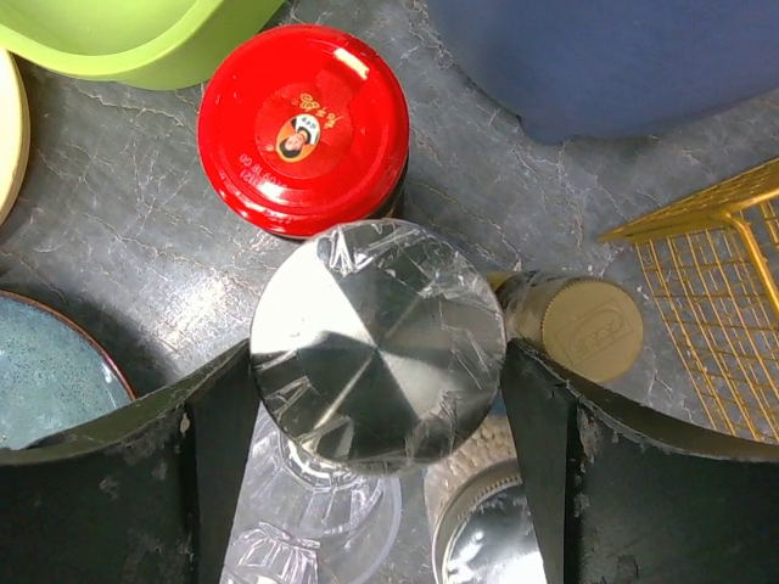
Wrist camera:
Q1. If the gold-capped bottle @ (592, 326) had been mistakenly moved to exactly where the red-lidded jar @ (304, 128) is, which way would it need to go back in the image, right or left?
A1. right

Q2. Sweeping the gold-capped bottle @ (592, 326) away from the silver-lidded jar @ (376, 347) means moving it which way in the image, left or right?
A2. right

